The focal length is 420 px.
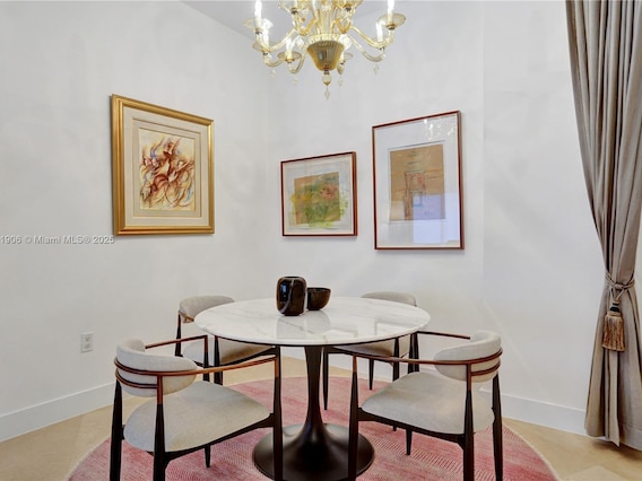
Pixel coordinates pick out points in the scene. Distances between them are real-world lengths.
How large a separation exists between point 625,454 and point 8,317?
3532 mm

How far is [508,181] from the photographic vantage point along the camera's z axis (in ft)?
8.66

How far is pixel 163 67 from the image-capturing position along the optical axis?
3365 mm

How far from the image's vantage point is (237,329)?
181cm

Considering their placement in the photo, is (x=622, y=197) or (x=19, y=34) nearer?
(x=622, y=197)

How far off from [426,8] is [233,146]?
202 cm

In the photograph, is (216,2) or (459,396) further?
(216,2)

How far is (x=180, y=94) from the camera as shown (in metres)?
3.49

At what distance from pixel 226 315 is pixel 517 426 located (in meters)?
1.89

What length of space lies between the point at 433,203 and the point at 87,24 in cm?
276

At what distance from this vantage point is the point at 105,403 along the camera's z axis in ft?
9.63

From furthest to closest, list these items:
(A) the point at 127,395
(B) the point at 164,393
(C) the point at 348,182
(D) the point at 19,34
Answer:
1. (C) the point at 348,182
2. (A) the point at 127,395
3. (D) the point at 19,34
4. (B) the point at 164,393

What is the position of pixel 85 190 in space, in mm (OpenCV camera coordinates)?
(-1611, -344, 2885)

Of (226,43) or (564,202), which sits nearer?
(564,202)

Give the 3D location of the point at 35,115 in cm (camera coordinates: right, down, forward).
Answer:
(-178, -78, 264)

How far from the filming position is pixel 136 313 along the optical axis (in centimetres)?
318

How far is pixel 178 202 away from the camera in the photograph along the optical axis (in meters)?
3.47

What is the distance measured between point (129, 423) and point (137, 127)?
2290mm

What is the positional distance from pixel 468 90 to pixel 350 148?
1.08m

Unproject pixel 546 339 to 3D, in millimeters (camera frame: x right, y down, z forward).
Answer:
(1389, 609, 2525)

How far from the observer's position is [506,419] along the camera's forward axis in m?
2.61

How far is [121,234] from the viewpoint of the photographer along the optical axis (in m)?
3.06

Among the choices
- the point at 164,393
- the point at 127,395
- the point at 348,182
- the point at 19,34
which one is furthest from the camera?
the point at 348,182
